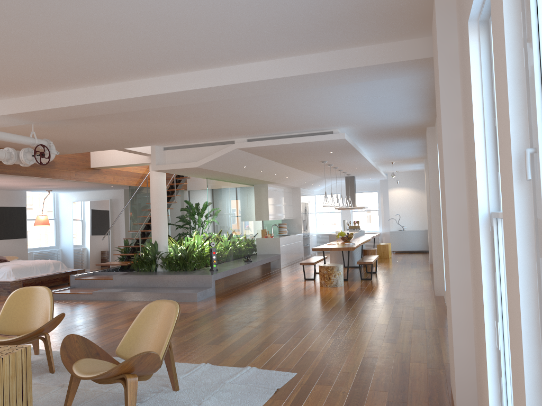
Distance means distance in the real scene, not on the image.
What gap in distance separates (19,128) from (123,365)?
467cm

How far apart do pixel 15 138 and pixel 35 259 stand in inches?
339

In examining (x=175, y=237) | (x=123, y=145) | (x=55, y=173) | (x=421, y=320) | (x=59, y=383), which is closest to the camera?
(x=59, y=383)

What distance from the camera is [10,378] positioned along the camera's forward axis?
313cm

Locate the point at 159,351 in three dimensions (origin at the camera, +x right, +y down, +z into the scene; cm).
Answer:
(-81, 109, 342)

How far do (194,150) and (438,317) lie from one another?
186 inches

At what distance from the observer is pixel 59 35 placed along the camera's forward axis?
354 cm

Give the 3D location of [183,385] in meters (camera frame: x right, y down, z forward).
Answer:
(-0.72, 1.50, 3.86)

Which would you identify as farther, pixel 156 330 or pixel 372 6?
pixel 156 330

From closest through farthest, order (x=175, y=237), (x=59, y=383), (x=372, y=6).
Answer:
(x=372, y=6) < (x=59, y=383) < (x=175, y=237)

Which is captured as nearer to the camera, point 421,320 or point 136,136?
point 421,320

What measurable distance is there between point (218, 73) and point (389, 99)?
2214mm

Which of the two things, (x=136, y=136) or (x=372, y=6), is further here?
(x=136, y=136)

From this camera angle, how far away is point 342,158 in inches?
387

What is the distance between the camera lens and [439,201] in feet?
23.6

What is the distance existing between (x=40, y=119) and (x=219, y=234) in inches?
217

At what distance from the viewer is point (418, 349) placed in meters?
4.62

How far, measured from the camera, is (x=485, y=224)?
7.85 ft

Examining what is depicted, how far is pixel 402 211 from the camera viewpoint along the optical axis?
52.5 feet

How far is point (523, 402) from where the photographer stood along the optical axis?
4.92 feet

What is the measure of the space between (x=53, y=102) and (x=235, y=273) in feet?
17.6

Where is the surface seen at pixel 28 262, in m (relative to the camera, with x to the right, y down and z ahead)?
(-5.45, 1.34, 10.54)

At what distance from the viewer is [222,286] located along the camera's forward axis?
9.52m
